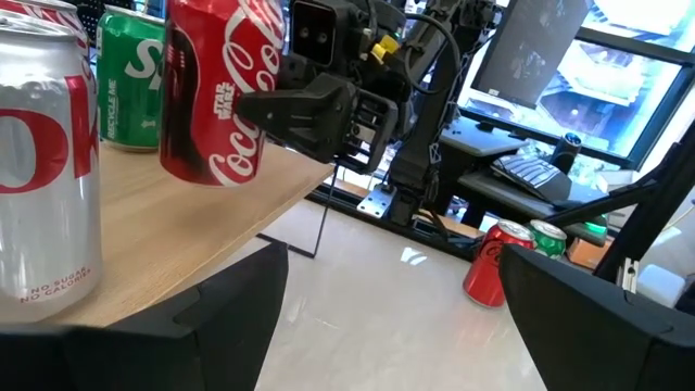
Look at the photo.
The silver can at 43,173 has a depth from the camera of 5 inches.
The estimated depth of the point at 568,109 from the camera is 120 inches.
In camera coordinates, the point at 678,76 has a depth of 106 inches.
